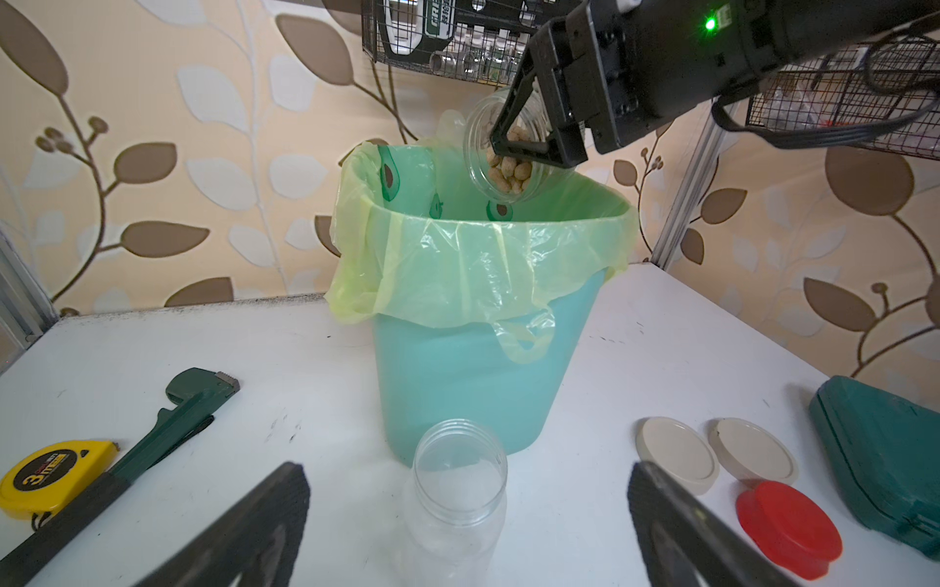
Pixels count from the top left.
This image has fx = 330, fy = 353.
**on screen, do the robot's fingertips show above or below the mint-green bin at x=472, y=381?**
below

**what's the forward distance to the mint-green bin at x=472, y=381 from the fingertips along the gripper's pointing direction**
14.2 centimeters

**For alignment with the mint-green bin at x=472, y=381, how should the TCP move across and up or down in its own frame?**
right 0.3 centimeters, then down 9.0 centimeters

